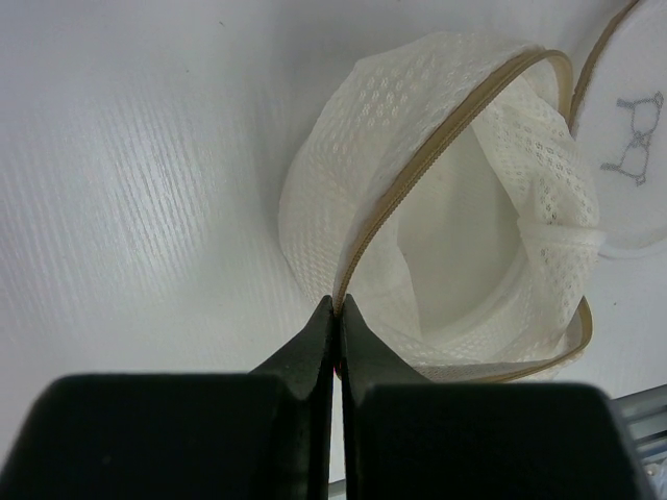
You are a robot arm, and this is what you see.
Please determine how far apart point [128, 280] and point [575, 43] are. (Unit: centimeters)
=> 28.0 centimeters
Please determine how far apart point [183, 158] and point [647, 182] are. (Unit: centimeters)
=> 29.6 centimeters
Please determine how far apart point [434, 275] and point [248, 19] are. (Unit: centimeters)
=> 17.1 centimeters
Point [128, 280] and point [488, 310]: which of them is farther from the lens?
=> Point [488, 310]
